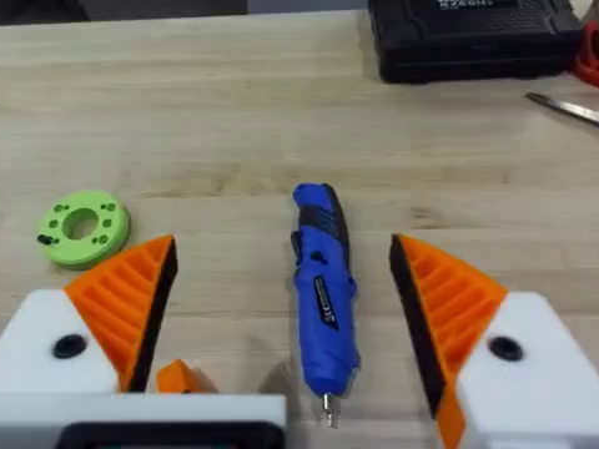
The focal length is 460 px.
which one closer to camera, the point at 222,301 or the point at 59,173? the point at 222,301
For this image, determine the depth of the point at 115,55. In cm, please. roughly 61.7 centimetres
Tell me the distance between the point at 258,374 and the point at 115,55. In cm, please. roughly 47.8 centimetres
